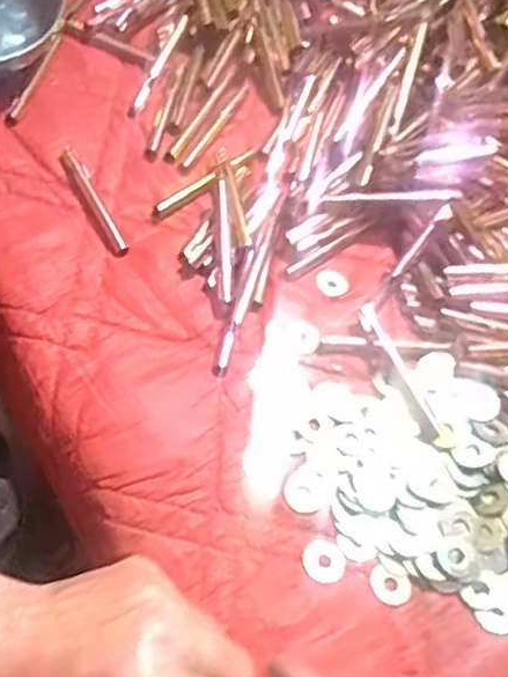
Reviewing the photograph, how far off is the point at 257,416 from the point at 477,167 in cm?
24.1

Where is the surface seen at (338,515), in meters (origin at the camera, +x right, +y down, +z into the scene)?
(0.046, 0.102, 0.439)

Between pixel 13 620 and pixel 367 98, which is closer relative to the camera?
pixel 13 620

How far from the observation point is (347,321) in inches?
19.88

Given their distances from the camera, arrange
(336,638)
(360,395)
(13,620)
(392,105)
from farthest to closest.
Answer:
(392,105)
(360,395)
(336,638)
(13,620)

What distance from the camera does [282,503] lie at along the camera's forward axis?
0.438 metres

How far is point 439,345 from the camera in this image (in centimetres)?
50.2

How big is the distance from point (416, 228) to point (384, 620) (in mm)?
255

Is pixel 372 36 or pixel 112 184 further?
pixel 372 36

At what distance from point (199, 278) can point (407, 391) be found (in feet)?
0.491

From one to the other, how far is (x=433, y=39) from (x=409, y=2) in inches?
1.47

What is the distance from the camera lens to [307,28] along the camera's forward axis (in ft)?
1.952

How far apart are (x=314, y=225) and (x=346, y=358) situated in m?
0.096

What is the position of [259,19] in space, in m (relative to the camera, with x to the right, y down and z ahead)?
(0.001, -0.244, 0.580)

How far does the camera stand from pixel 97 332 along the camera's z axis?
0.465m

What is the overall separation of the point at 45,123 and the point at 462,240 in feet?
1.000

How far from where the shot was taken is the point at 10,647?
0.950ft

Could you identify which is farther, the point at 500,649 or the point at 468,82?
the point at 468,82

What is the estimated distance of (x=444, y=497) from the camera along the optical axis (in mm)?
453

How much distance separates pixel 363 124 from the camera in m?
0.546

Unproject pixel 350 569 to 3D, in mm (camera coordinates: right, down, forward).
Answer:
(51, 129, 426)

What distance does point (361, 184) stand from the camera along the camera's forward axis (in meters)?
0.521

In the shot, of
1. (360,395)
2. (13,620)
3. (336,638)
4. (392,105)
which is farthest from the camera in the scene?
(392,105)
